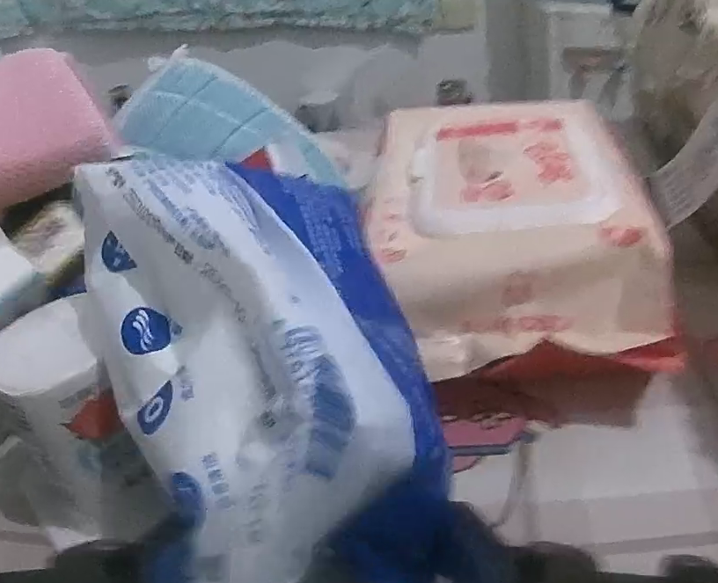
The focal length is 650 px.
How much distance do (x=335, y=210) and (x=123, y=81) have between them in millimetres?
1721

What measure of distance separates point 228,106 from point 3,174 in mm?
113

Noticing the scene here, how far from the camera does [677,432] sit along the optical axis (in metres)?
0.206

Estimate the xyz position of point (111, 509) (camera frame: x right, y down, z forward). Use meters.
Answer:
(-0.077, 0.067, 0.182)

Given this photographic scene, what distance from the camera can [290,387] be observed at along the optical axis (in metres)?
0.128

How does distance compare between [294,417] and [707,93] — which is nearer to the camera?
[294,417]

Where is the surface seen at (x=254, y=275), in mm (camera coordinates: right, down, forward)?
(-23, -4, 143)

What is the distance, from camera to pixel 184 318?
0.514 ft

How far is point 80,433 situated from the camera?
6.93 inches

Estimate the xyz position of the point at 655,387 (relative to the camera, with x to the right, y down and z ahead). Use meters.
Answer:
(0.113, 0.034, 0.226)

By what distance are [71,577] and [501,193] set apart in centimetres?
22.0

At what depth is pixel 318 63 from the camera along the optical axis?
1658 millimetres

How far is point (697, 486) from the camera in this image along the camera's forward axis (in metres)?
0.185

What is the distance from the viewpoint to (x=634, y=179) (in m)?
0.262

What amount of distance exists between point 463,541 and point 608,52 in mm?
1573

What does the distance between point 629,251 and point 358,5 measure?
1.529 metres

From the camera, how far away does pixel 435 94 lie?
5.580 feet

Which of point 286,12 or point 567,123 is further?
point 286,12

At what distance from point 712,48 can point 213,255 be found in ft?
0.790

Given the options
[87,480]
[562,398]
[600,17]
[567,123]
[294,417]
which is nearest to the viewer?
[294,417]

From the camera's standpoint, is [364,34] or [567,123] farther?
[364,34]

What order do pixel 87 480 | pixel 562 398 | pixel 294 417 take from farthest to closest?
pixel 562 398
pixel 87 480
pixel 294 417

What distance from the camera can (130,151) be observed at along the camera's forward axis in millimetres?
291
